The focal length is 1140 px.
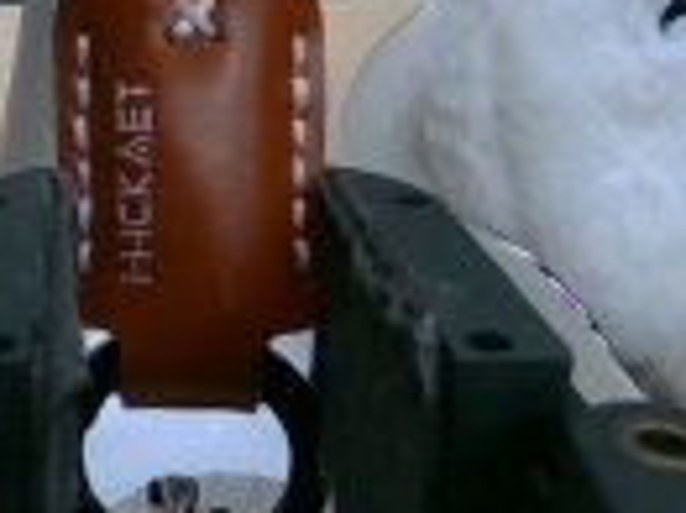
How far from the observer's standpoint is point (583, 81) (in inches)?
9.59

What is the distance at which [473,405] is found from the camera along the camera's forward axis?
2.95 inches

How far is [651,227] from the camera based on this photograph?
25.6 centimetres

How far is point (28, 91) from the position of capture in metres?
0.182

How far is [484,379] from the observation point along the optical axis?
74 millimetres

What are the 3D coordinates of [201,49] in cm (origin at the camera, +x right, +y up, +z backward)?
(-1.0, 1.5, -8.3)

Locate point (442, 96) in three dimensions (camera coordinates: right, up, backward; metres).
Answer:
(0.019, 0.032, -0.237)

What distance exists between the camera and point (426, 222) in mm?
92

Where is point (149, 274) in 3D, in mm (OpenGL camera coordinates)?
(-15, -1, -85)

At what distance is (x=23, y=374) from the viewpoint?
69mm

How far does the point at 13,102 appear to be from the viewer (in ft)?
0.612

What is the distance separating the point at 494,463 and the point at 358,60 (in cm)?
41.6

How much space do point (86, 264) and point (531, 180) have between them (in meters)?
0.166

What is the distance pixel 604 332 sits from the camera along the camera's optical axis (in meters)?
0.254
